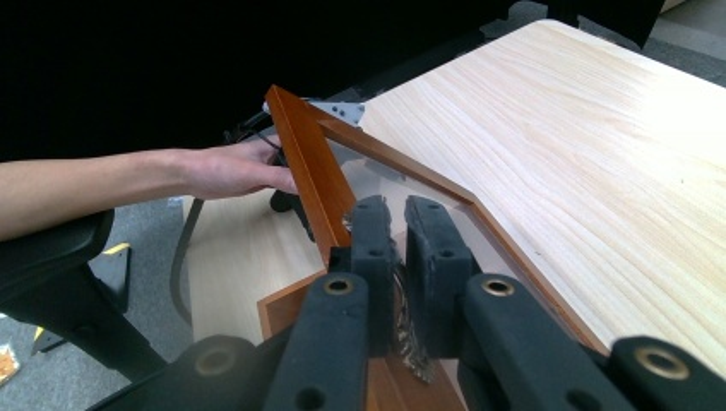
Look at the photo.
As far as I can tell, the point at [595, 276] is 30 centimeters from the camera.
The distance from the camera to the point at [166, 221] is 158 centimeters.
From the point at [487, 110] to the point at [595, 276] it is 25 centimeters.
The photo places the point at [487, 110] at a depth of 47 centimeters.
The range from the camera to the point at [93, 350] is 48 centimeters.
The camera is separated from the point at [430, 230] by 9 centimeters.
